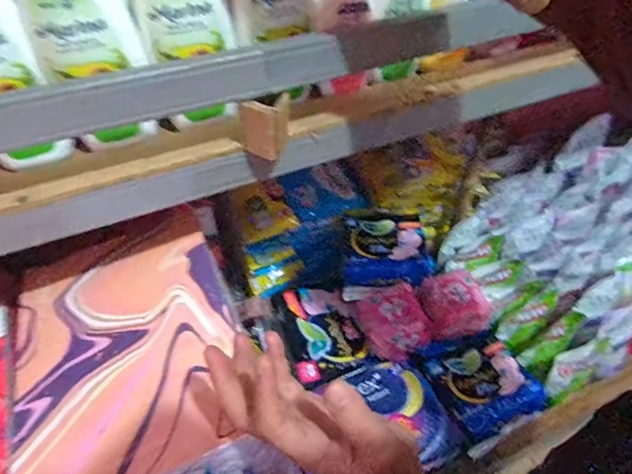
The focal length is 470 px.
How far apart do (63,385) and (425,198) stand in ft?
1.935

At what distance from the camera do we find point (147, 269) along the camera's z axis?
1.458 ft

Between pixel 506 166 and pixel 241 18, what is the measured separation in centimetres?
62.0

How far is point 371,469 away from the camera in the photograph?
279 mm

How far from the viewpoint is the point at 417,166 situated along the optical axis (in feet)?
2.422

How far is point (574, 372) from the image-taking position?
60.9 centimetres

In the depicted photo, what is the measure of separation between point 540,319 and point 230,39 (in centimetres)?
56.6

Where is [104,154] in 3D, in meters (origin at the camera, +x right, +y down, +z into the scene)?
(-0.173, -0.068, 0.385)

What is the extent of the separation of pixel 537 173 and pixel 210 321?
695mm

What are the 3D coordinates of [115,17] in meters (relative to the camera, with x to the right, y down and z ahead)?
(-0.136, -0.149, 0.318)

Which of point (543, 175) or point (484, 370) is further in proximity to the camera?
point (543, 175)

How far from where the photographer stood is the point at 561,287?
68.7cm

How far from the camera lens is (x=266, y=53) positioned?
32.4cm

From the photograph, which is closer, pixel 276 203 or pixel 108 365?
pixel 108 365

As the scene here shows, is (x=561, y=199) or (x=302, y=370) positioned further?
(x=561, y=199)

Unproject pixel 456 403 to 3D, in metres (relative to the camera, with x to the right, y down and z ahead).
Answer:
(0.179, 0.211, 0.597)

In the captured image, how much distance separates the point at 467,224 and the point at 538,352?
0.745ft

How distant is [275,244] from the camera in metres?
0.713

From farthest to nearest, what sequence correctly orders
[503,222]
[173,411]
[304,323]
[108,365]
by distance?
1. [503,222]
2. [304,323]
3. [108,365]
4. [173,411]

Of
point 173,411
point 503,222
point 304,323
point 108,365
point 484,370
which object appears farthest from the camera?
point 503,222

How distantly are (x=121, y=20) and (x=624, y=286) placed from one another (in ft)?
2.303

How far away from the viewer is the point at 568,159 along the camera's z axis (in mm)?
819

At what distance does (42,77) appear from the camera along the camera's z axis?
0.334m
